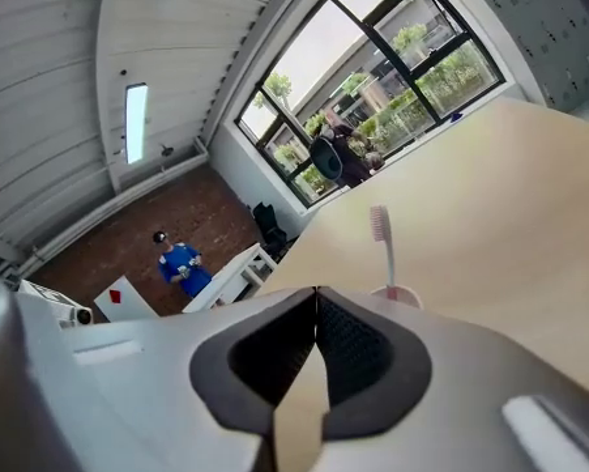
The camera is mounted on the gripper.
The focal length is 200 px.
**What distance is there between the spot at pixel (x=143, y=200) and the spot at pixel (x=295, y=85)? Use meters.**
3.06

**What's the depth to the spot at pixel (x=435, y=39)? Use meters.**
1.08

**Checking: how far is the spot at pixel (x=171, y=137) from the spot at pixel (x=336, y=115)? Use meters.**
2.61

**Is the distance from the camera to the spot at pixel (x=143, y=200) greater than the distance to the spot at pixel (x=295, y=85)? True or false?**
true

**camera to the spot at pixel (x=250, y=113) distance pls
Use meters.**
2.93

